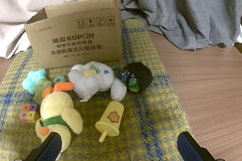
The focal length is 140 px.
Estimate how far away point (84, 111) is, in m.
0.28
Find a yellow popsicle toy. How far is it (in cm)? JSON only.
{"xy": [110, 118], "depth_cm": 22.6}
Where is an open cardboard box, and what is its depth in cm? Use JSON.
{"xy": [76, 39], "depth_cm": 29.8}
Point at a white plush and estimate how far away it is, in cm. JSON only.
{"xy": [94, 79], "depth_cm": 25.6}
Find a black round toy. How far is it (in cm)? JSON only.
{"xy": [137, 77], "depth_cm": 26.2}
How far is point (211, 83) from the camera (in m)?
0.31
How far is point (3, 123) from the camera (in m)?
0.26
